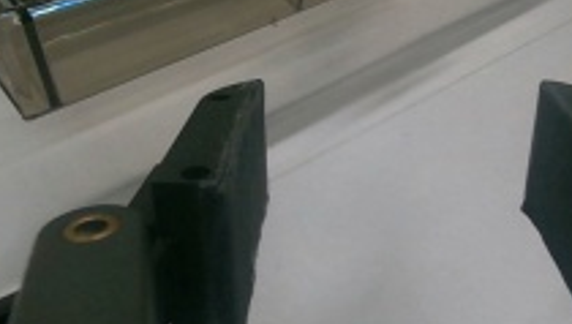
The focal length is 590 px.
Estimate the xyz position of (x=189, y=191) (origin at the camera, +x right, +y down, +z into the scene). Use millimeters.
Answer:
(-12, 4, 80)

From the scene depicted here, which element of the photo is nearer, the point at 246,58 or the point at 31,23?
the point at 31,23

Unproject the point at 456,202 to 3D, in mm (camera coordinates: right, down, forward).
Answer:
(51, 12, 170)

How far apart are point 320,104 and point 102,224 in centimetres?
12.2

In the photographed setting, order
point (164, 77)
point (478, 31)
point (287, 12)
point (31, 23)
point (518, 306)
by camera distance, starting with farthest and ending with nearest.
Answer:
point (478, 31) → point (164, 77) → point (287, 12) → point (518, 306) → point (31, 23)

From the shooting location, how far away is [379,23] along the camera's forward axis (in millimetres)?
224

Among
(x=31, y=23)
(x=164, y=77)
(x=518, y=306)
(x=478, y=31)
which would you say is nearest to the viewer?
(x=31, y=23)

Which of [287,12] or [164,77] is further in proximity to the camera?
[164,77]

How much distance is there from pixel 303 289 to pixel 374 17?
0.393ft

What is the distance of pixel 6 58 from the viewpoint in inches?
5.30

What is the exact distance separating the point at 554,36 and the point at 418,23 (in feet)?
0.18

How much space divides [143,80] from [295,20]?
0.199 ft

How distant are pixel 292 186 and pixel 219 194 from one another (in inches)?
3.60

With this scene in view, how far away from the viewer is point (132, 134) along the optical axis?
180mm

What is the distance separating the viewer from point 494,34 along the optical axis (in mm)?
225

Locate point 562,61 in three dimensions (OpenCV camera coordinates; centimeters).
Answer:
(10.6, -3.9, 21.7)

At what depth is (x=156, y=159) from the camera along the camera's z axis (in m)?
0.17

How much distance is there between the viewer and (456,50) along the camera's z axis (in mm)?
217

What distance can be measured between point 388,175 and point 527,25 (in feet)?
0.34

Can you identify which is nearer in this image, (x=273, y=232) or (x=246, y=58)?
(x=273, y=232)

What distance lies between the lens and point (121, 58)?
0.479 ft

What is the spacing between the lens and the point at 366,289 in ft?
0.49

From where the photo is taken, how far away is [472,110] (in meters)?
0.20
